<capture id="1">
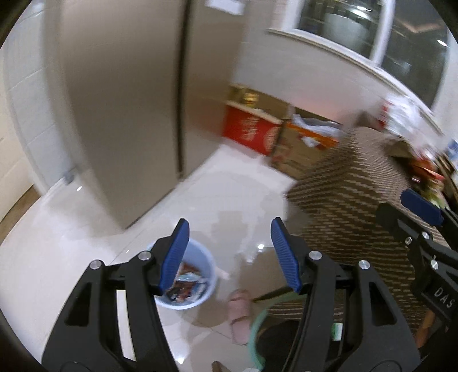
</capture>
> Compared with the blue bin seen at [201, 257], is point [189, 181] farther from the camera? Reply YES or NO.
YES
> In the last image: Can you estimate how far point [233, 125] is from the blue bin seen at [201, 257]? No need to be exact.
1.04 m
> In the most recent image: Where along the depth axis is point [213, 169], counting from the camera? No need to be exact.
1.16 m
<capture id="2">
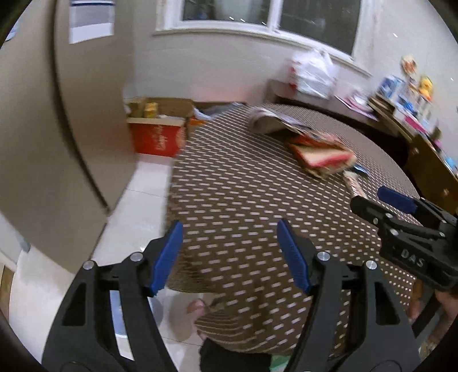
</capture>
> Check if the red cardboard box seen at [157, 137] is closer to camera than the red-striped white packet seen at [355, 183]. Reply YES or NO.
NO
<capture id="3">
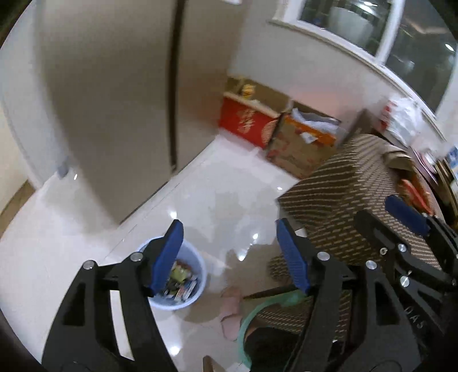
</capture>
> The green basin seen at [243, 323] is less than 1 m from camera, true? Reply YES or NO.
YES
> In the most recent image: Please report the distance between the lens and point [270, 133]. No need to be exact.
1.21 m
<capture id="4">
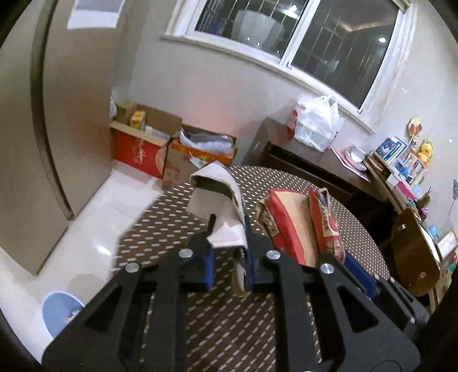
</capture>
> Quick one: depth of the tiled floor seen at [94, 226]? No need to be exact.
0.74 m
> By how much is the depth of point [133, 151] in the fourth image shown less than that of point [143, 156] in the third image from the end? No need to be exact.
0.21 m
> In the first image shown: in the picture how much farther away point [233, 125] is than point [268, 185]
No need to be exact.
0.19 m
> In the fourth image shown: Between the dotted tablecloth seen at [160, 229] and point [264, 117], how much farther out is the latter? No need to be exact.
0.87 m
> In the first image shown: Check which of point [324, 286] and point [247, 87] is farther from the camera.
point [247, 87]
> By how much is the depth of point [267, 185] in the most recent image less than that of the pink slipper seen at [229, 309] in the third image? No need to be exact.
0.22 m
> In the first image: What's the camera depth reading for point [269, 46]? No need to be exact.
1.03 m
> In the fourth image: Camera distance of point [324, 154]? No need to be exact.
0.93 m
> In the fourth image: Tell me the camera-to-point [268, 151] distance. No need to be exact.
0.74 m
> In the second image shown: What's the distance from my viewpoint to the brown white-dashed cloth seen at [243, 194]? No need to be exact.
0.21 m
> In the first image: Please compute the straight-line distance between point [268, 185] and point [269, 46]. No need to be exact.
1.03 m
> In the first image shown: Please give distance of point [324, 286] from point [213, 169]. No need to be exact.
1.12 m
